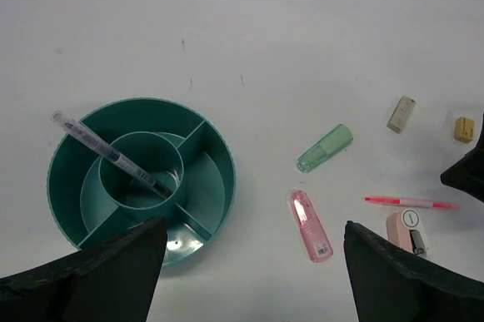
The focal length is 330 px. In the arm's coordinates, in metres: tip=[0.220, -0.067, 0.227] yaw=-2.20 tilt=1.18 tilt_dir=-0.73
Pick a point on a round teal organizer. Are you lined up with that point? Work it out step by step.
Round teal organizer: pixel (95, 200)
Where the gripper would land if lowered vertically: (216, 261)
Error right in the image ≈ -0.125 m
Error up in the image ≈ 0.055 m
Image right, in the arm's axes = (cos(yaw), sin(yaw)) = (cos(-2.20), sin(-2.20)) = (-0.589, -0.808)
Image up, in the arm's axes = (-sin(yaw), cos(yaw)) = (0.808, -0.589)
Move = error right × image right + error up × image up = -0.125 × (-0.589, -0.808) + 0.055 × (0.808, -0.589) = (0.118, 0.069) m
New position = tip + move = (0.220, -0.067) + (0.118, 0.069) = (0.338, 0.002) m
Distance to move = √(0.118² + 0.069²) = 0.137 m
Lined up (within 0.02 m)? 0.137 ≥ 0.02, so no
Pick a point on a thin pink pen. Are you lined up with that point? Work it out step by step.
Thin pink pen: pixel (395, 201)
Where the gripper would land if lowered vertically: (216, 261)
Error right in the image ≈ 0.221 m
Error up in the image ≈ 0.078 m
Image right, in the arm's axes = (cos(yaw), sin(yaw)) = (cos(-2.20), sin(-2.20)) = (-0.589, -0.808)
Image up, in the arm's axes = (-sin(yaw), cos(yaw)) = (0.808, -0.589)
Move = error right × image right + error up × image up = 0.221 × (-0.589, -0.808) + 0.078 × (0.808, -0.589) = (-0.067, -0.225) m
New position = tip + move = (0.220, -0.067) + (-0.067, -0.225) = (0.153, -0.292) m
Distance to move = √((-0.067)² + (-0.225)²) = 0.235 m
Lined up (within 0.02 m)? 0.235 ≥ 0.02, so no
